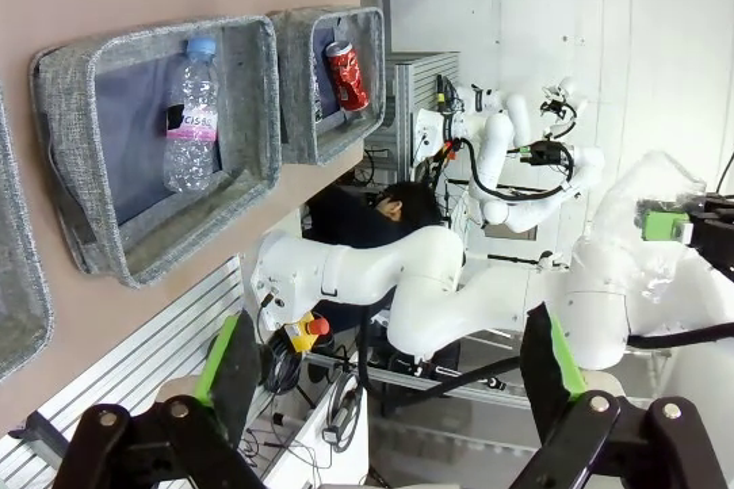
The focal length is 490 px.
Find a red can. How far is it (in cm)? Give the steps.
Location: (340, 54)
Opposite edges: (337, 42), (357, 110)
Apparent size = sqrt((357 - 337)^2 + (110 - 42)^2) = 71 px
Real size ≈ 13.2 cm
Distance = focal length * real size / apparent size = 490 * 13.2 / 71 = 91.1 cm
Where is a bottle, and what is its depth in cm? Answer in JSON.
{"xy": [190, 142], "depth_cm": 50.2}
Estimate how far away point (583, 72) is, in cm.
313.5
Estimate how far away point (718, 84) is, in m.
2.688
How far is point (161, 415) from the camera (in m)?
0.097
